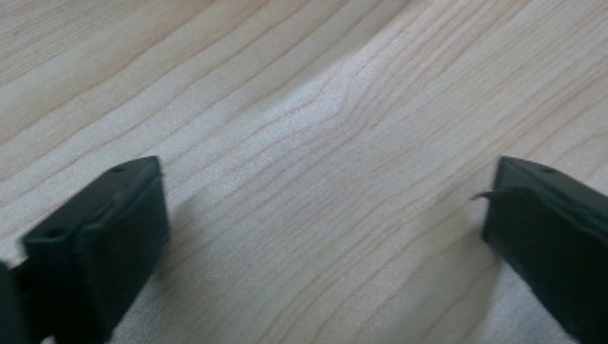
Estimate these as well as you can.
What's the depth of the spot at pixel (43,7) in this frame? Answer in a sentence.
The range from the camera to the spot at pixel (43,7) is 0.129 m.
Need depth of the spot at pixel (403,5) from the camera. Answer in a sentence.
The camera sees the spot at pixel (403,5) at a depth of 0.132 m.
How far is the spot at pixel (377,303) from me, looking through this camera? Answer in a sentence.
As far as I can tell, the spot at pixel (377,303) is 0.093 m from the camera.
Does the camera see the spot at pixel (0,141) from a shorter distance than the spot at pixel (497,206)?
No.
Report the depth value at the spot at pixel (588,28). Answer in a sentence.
Along the camera's viewing axis, the spot at pixel (588,28) is 0.129 m out.
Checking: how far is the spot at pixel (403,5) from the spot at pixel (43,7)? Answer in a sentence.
The distance from the spot at pixel (403,5) to the spot at pixel (43,7) is 0.126 m.
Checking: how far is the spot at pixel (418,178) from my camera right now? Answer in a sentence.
Seen from the camera, the spot at pixel (418,178) lies at a depth of 0.107 m.
